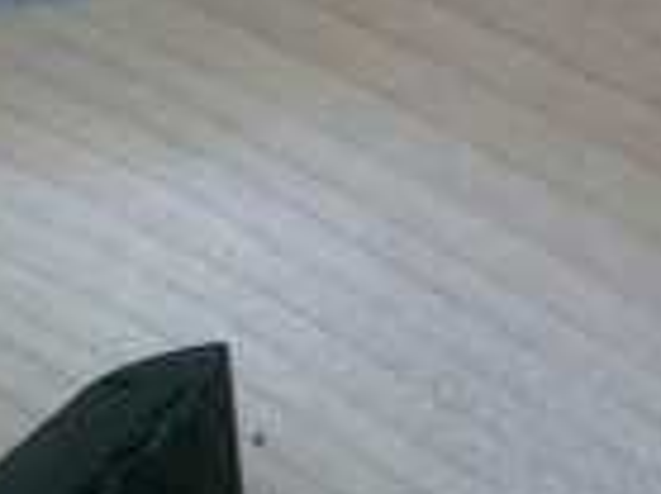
Measured in 3D, the distance from the surface at (x=78, y=363) to the surface at (x=178, y=64) is 4.1 cm.
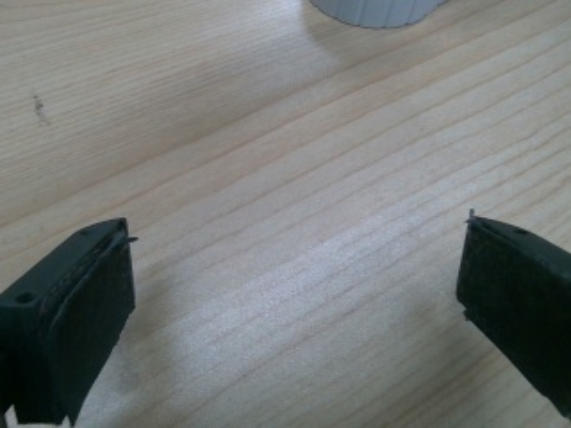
Measured in 3D, the distance from the surface at (x=45, y=29) to the surface at (x=59, y=143) is 6.0 cm.
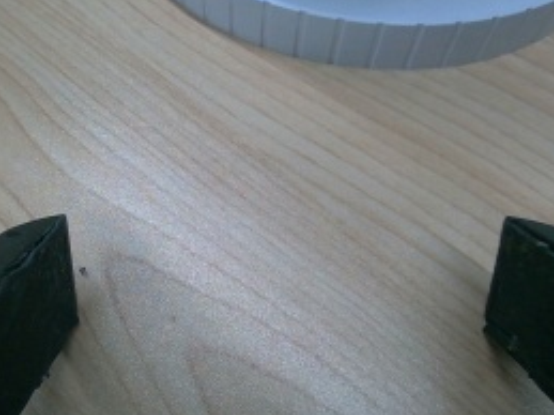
Measured in 3D, the distance from the surface at (x=37, y=152) to the surface at (x=398, y=172) is 9.0 cm.
